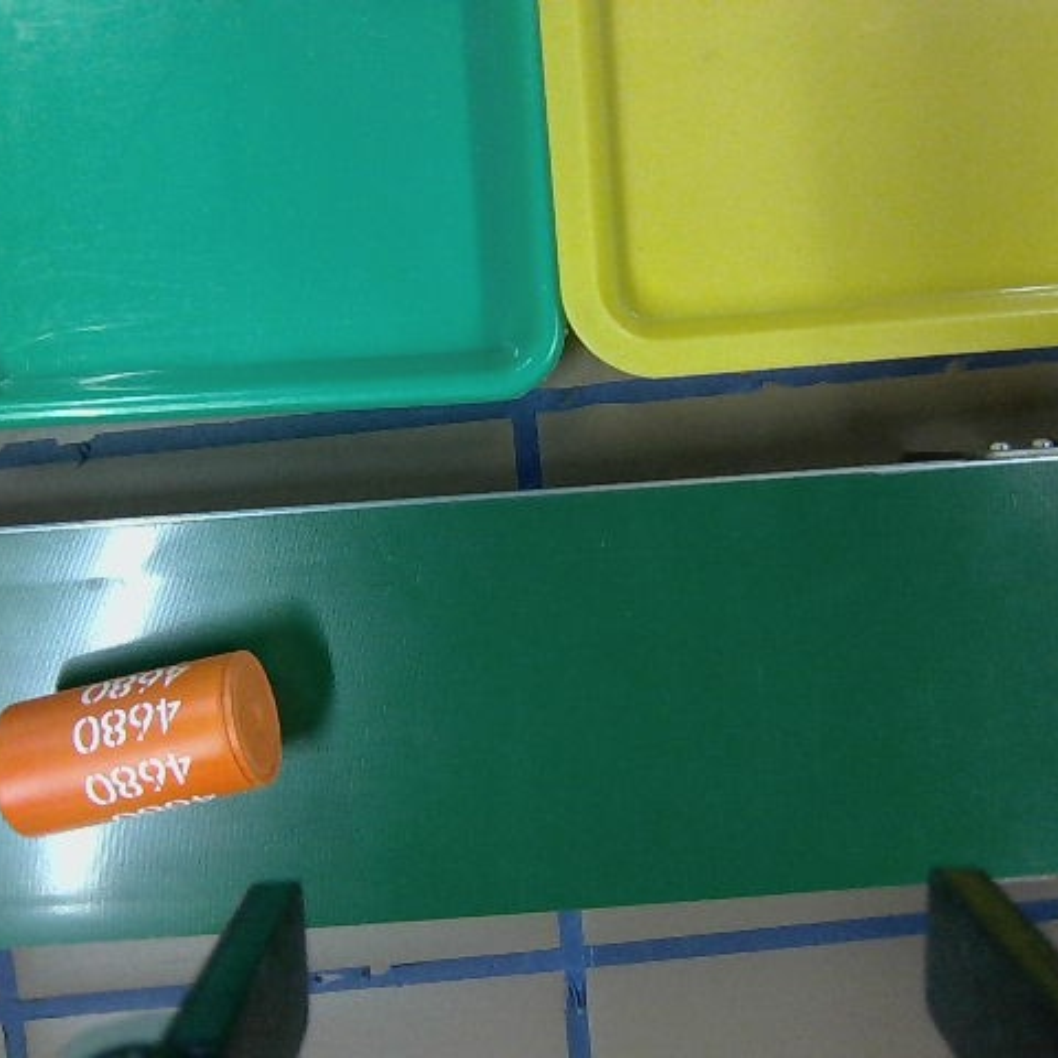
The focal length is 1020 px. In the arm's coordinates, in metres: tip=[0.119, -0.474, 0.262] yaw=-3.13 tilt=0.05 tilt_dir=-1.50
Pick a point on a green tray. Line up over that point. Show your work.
Green tray: pixel (179, 208)
Spot straight below the gripper: (572, 671)
Error right in the image ≈ -0.151 m
Error up in the image ≈ 0.178 m
Image right, in the arm's axes = (cos(yaw), sin(yaw)) = (cos(-3.13), sin(-3.13)) = (-1.000, -0.012)
Image up, in the arm's axes = (-sin(yaw), cos(yaw)) = (0.012, -1.000)
Move = error right * image right + error up * image up = -0.151 * (-1.000, -0.012) + 0.178 * (0.012, -1.000) = (0.153, -0.176) m
Goal = tip + move = (0.119, -0.474) + (0.153, -0.176) = (0.272, -0.650) m
Length of the move = sqrt(0.153^2 + (-0.176)^2) = 0.233 m
Lined up before the move (within 0.02 m)? 0.233 >= 0.02, so no
